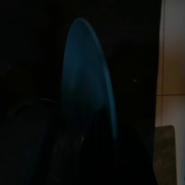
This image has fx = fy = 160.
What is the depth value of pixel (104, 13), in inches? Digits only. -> 20.6
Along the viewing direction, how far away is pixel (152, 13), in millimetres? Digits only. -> 529
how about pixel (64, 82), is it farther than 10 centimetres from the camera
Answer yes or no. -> yes
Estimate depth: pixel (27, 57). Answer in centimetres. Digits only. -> 53.6
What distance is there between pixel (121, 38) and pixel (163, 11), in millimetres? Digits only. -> 177
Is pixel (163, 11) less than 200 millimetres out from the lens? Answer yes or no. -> no
